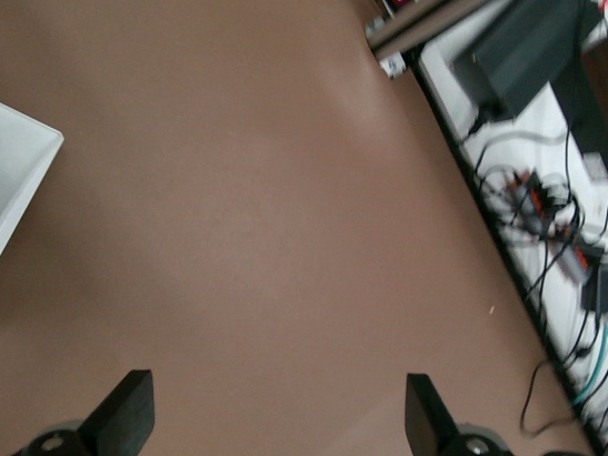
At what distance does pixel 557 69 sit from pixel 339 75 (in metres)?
0.297

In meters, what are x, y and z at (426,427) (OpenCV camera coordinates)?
(0.034, 0.056, 0.119)

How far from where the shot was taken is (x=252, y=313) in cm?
55.8

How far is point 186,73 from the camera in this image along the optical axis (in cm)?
51.4

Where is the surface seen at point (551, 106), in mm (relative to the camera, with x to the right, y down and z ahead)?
(397, -195, 677)

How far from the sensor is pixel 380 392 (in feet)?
2.060

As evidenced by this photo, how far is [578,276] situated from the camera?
2.350ft

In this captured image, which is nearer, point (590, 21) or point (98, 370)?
point (98, 370)

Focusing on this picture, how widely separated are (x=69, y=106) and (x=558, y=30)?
2.051ft

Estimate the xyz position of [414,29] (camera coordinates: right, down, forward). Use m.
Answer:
(0.129, -0.233, 0.500)

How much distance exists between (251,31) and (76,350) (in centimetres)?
43.5

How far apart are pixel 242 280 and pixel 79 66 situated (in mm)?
309

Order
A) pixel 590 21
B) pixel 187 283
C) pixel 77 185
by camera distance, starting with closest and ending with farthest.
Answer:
pixel 77 185
pixel 187 283
pixel 590 21

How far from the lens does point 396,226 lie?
2.038 feet

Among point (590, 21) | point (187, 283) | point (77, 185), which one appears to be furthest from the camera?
point (590, 21)

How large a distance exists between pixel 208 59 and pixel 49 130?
0.662ft

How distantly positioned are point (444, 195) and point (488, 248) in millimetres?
122

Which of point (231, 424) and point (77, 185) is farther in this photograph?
point (231, 424)

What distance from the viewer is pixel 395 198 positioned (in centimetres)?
61.8

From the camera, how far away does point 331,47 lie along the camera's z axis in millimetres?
572

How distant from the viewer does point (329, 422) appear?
1.978 feet

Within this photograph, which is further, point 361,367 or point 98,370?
point 361,367

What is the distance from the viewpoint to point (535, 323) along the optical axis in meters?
0.720
